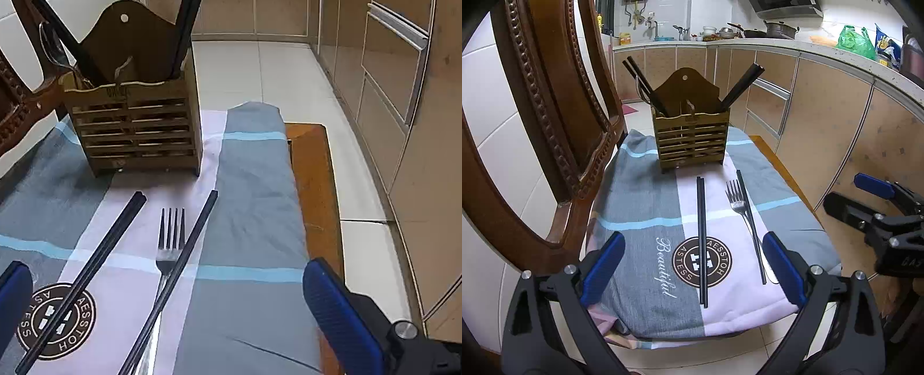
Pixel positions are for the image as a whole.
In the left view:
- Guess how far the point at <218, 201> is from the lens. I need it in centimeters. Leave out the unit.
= 35.3
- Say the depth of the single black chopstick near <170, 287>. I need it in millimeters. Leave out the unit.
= 270
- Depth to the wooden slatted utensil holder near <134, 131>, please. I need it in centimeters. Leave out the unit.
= 35.0
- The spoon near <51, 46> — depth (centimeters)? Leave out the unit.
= 30.1
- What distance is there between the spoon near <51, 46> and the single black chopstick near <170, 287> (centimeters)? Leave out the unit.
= 28.8
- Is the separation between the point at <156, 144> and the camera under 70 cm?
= Yes
